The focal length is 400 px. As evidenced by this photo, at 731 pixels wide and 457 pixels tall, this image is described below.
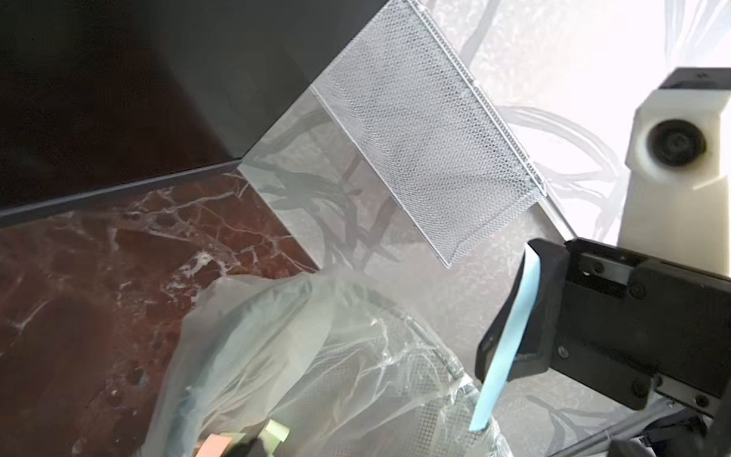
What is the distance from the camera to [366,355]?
1.024 ft

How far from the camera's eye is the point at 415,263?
2.426 ft

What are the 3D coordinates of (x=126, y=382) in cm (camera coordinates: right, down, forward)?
(-22.1, 13.7, 42.4)

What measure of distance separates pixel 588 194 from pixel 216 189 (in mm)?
582

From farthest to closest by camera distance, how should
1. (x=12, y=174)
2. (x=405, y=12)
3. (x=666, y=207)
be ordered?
(x=405, y=12) > (x=12, y=174) > (x=666, y=207)

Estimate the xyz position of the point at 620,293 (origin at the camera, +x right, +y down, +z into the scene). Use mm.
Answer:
(128, 31, 181)

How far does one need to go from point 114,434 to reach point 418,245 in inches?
18.92

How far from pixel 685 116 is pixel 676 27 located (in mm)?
527

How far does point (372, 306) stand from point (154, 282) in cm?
32.3

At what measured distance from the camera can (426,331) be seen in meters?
0.31

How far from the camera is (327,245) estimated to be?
31.19 inches

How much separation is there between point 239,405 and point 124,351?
0.19 m

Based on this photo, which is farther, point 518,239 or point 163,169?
point 518,239

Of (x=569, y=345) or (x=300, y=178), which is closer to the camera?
(x=569, y=345)

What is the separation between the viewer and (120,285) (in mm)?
477

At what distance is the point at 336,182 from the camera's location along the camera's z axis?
753 mm

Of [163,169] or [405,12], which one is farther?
[405,12]

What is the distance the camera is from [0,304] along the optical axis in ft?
1.31

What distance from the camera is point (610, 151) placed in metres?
0.57

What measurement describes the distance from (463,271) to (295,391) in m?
0.44

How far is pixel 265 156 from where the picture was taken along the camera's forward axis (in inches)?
31.12

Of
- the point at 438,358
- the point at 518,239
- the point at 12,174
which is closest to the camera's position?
the point at 12,174

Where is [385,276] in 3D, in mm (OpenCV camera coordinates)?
(44, 86, 769)
